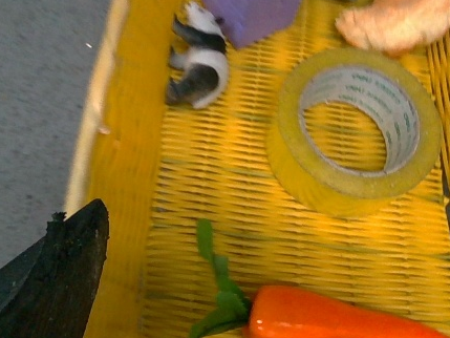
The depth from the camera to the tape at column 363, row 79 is 0.297 meters.
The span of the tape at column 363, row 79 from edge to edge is 0.105 meters.
